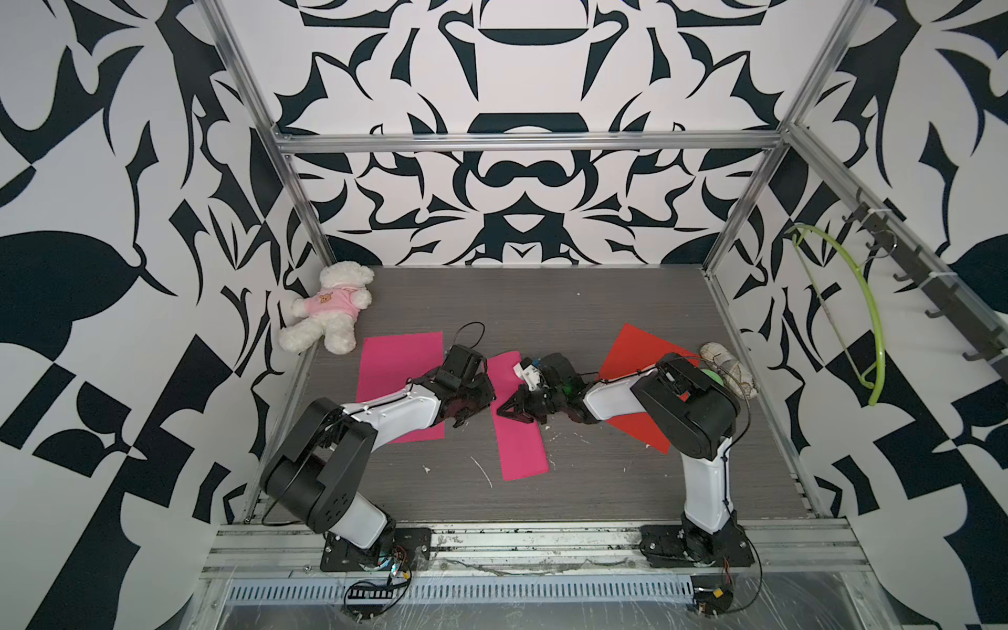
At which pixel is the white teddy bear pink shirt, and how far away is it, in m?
(331, 315), 1.015 m
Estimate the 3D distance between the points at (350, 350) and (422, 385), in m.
0.378
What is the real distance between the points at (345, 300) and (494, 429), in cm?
51.1
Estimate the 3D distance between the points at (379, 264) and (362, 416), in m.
0.819
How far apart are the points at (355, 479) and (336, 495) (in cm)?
2.8
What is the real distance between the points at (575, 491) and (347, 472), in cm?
53.7
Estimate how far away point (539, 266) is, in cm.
128.1
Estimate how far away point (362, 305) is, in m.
1.034
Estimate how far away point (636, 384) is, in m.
0.577
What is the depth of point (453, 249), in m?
1.225
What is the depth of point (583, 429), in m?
0.912
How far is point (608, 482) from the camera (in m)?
0.837
